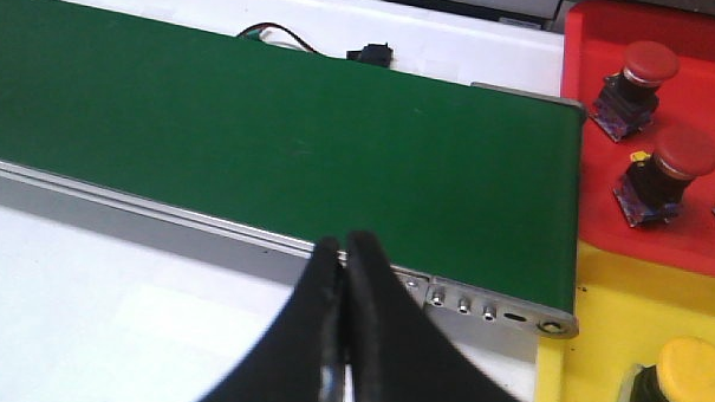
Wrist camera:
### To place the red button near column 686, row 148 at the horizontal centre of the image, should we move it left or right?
Left

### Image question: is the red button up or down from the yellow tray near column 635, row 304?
Up

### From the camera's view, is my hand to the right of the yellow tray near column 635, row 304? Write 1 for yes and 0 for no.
0

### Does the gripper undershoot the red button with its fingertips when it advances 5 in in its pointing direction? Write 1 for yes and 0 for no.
1

